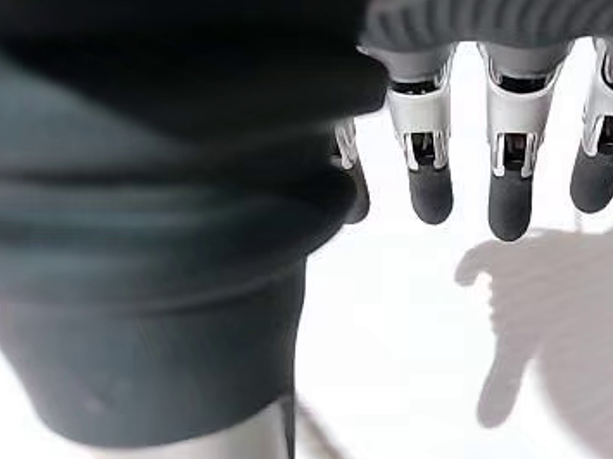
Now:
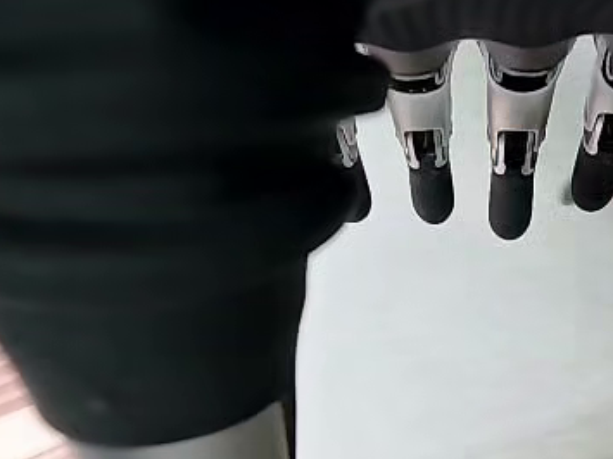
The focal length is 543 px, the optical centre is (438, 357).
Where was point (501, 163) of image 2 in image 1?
on the gripper
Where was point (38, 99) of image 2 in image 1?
on the gripper
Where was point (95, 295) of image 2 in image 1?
on the gripper
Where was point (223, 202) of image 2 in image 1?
on the gripper
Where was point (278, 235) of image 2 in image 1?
on the gripper
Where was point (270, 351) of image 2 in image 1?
on the gripper
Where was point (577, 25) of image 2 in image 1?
on the gripper
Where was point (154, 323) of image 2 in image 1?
on the gripper
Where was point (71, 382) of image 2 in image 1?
on the gripper
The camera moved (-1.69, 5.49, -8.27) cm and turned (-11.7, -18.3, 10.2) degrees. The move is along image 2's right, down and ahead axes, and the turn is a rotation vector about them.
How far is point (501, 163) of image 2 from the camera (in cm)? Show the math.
Match in image 1: it moves with the camera, so can't triangulate
Depth: about 17.3 cm
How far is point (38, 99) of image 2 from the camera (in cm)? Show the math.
Match in image 1: it moves with the camera, so can't triangulate
Depth: about 4.5 cm
